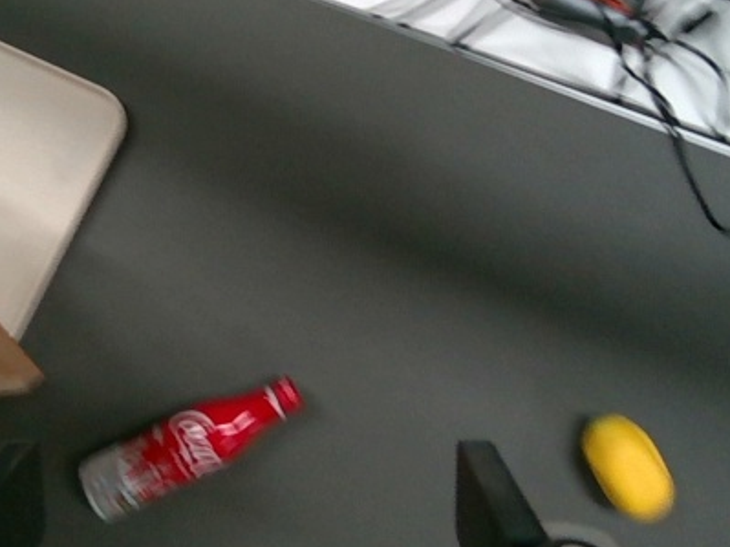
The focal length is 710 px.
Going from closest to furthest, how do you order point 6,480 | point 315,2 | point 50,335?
1. point 6,480
2. point 50,335
3. point 315,2

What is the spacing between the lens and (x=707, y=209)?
0.671m

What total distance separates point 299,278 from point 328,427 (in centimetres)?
13.3

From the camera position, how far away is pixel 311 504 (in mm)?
627

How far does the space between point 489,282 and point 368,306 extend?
0.111 metres

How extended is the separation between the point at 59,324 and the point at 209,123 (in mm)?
231

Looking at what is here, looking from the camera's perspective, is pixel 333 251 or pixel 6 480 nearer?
pixel 6 480

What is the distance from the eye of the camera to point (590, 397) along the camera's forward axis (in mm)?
651

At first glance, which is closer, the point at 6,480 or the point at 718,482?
the point at 6,480

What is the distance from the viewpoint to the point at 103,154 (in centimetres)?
63.3

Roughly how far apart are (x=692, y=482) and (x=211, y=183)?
1.624 ft

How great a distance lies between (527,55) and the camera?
0.675 meters

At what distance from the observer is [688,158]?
0.674 meters

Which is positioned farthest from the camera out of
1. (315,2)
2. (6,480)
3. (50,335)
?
(315,2)

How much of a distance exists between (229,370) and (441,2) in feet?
1.318

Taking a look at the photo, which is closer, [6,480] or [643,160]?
[6,480]

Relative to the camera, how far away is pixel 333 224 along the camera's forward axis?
0.646 metres

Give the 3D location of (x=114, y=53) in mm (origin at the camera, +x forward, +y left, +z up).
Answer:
(642, 241, 211)

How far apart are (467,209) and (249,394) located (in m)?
0.258

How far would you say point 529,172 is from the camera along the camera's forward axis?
662 millimetres

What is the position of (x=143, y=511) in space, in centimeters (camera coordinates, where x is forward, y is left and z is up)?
(61.6, 19.4, -20.8)

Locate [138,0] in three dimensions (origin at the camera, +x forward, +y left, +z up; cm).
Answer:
(64.7, 22.0, 26.5)

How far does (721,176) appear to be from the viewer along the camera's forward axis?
675mm
